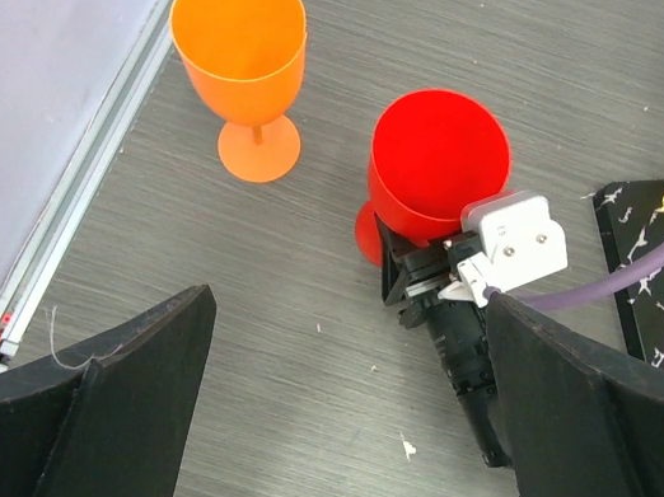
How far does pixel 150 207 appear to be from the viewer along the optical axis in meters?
0.440

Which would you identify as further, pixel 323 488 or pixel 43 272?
pixel 43 272

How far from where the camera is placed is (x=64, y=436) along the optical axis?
76 mm

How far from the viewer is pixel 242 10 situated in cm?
33.8

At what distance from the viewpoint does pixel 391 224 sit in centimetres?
32.5

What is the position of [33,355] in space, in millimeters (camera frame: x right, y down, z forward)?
(-236, 85, 404)

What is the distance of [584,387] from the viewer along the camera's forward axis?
0.085m

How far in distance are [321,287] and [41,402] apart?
0.361 meters

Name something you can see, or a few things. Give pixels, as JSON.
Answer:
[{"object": "orange wine glass", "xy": [239, 43]}, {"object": "red wine glass", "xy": [439, 159]}]

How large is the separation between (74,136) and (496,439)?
0.457 metres

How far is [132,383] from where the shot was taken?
0.098 metres

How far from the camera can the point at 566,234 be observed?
0.455 m

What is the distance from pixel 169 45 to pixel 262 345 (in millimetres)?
310

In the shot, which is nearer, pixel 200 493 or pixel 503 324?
pixel 503 324

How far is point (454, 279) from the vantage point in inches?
11.14

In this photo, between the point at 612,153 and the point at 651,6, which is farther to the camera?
the point at 651,6

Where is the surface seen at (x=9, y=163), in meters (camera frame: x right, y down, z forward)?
(-0.266, -0.070, 0.420)

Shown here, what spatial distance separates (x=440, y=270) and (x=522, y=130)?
25.2cm
